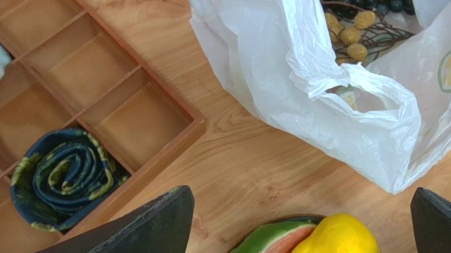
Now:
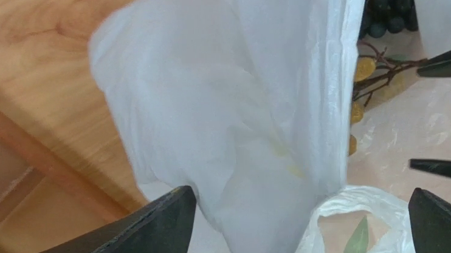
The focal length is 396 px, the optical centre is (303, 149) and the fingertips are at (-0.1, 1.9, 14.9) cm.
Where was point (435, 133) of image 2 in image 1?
[423, 73]
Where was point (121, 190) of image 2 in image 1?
[192, 105]
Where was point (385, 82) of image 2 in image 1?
[389, 46]
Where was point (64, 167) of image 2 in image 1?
[156, 83]
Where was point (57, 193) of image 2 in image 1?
[148, 100]
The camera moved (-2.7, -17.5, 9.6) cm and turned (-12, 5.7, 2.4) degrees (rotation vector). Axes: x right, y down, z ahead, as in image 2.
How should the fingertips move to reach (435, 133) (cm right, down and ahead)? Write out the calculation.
In image 1: (423, 73)
Lens distortion: small
Corrected for the turn = (423, 73) rotated by (12, -5.7, -2.4) degrees = (382, -19)
Parallax in y = -19 - 133 = -152 px
Pixels from centre = -19 - 149 = -168 px
Depth = (focal length * move down - pixels from centre * move ahead) / parallax = (396 * (-17.5) - (-168) * 9.6) / (-152) = (-6930 - (-1612.8)) / (-152) = -5317.2 / (-152) = 35.0 cm
Right of the camera = (x - centre x) * depth / focal length = (435 - 303) * 35.0 / 396 = 11.7 cm
Down from the camera = (y - centre y) * depth / focal length = (133 - 149) * 35.0 / 396 = -1.4 cm
From the fingertips = (right, down, depth) - fingertips = (11.7, -1.4, 35.0) - (-0.1, 1.9, 14.9) = (11.8, -3.3, 20.1) cm
If I closed now, would that point be between the fingertips? no
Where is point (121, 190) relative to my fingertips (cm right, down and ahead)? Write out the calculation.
In image 1: (192, 105)
Lens distortion: small
Corrected for the turn = (192, 105) rotated by (12, -5.7, -2.4) degrees = (138, 21)
Parallax in y = 21 - 190 = -169 px
Pixels from centre = 21 - 149 = -128 px
Depth = (focal length * move down - pixels from centre * move ahead) / parallax = (396 * (-17.5) - (-128) * 9.6) / (-169) = (-6930 - (-1228.8)) / (-169) = -5701.2 / (-169) = 33.7 cm
Right of the camera ~ -15.6 cm
Down from the camera ~ 3.6 cm
From the fingertips = (right, down, depth) - fingertips = (-15.6, 3.6, 33.7) - (-0.1, 1.9, 14.9) = (-15.5, 1.7, 18.8) cm
If I closed now, would that point be between the fingertips? no
